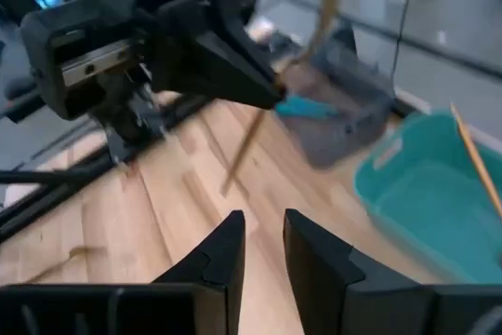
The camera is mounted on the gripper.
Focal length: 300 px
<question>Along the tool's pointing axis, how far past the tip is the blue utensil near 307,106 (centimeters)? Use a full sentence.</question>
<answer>Counting only the direction the gripper points, the blue utensil near 307,106 is ahead of the jaw tips by 41.7 centimeters.</answer>
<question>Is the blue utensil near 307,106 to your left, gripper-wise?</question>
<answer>No</answer>
